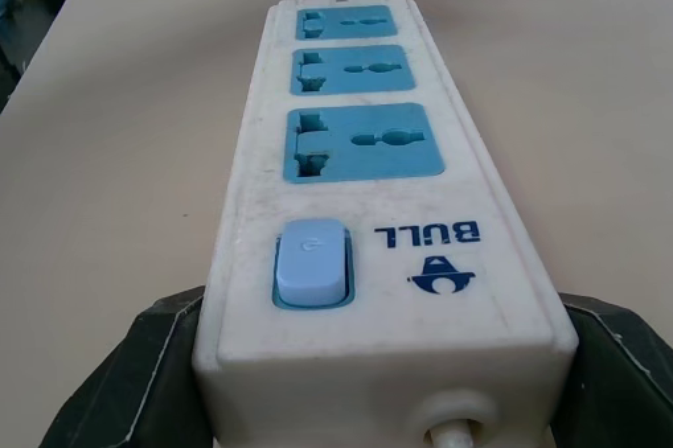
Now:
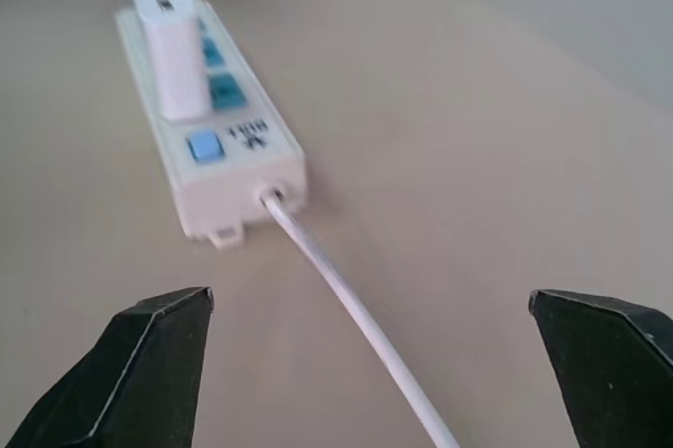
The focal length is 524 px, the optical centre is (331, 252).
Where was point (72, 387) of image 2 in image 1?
on the gripper
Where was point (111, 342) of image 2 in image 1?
on the gripper
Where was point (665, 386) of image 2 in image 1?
on the gripper
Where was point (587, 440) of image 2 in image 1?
on the gripper
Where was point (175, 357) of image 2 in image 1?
on the gripper
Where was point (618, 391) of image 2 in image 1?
on the gripper
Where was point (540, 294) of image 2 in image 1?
on the gripper
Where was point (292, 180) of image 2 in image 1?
moved
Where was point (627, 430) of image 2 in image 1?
on the gripper
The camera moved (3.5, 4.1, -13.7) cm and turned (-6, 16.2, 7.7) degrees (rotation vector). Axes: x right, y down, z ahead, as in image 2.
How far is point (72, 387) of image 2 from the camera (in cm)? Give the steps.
Same point in image 1: it moves with the camera, so can't triangulate
Estimated depth: about 6.3 cm
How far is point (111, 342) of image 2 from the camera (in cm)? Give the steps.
Same point in image 1: it moves with the camera, so can't triangulate
Estimated depth: about 7.0 cm
